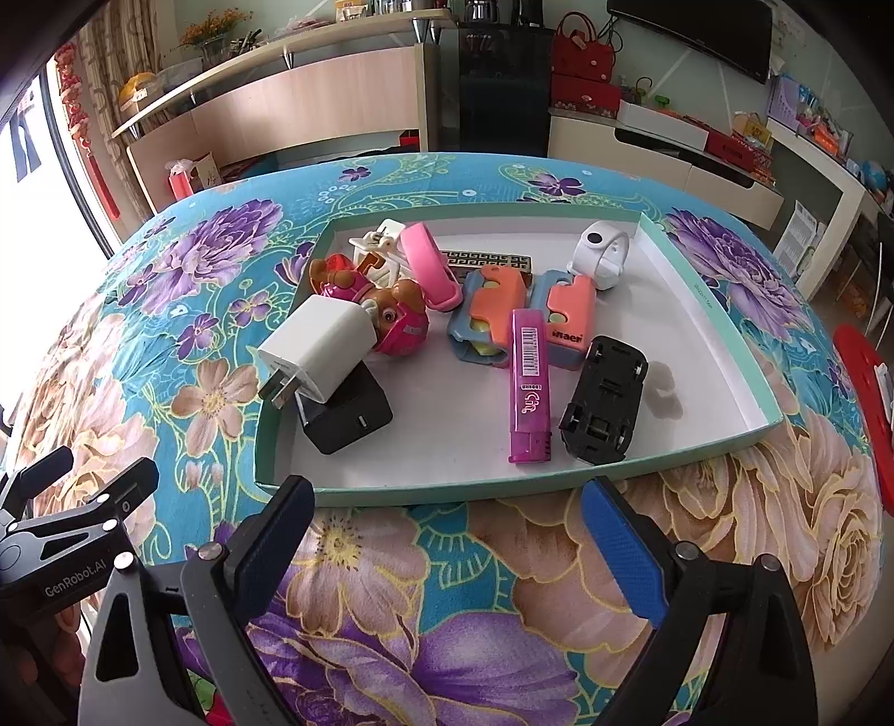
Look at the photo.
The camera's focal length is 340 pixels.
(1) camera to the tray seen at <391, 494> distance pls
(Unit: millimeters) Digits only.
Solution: 135
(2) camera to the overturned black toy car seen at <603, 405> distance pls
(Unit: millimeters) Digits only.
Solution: 152
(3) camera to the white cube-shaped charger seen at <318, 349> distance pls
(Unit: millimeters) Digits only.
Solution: 138
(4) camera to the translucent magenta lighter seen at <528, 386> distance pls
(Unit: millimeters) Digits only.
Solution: 164
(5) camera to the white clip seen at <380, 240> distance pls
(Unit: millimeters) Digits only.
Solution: 209
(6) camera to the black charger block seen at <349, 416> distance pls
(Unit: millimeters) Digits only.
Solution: 160
